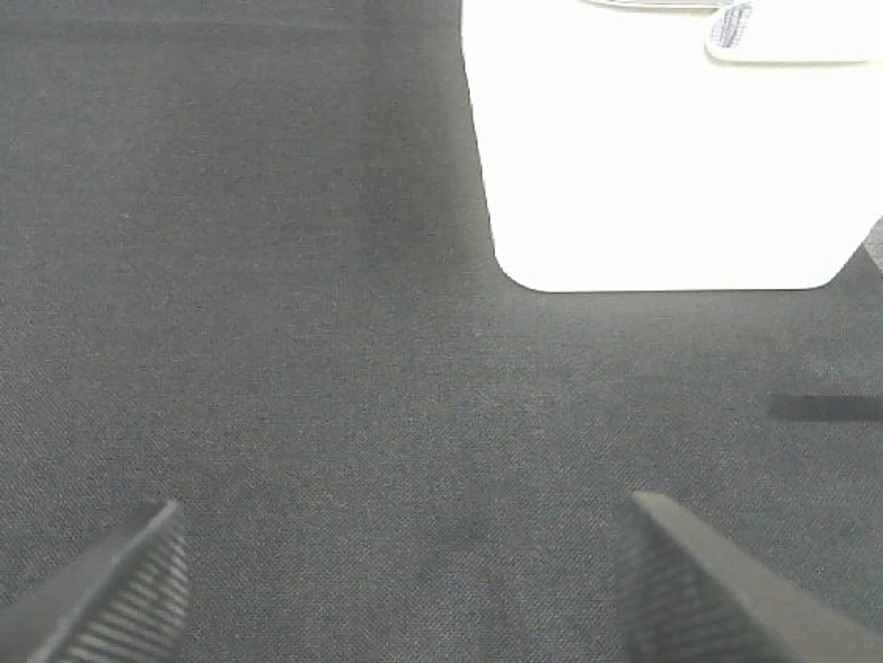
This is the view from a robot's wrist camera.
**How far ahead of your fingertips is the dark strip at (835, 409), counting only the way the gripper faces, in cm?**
approx. 28.2 cm

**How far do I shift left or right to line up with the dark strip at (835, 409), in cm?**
24.1 cm to the right

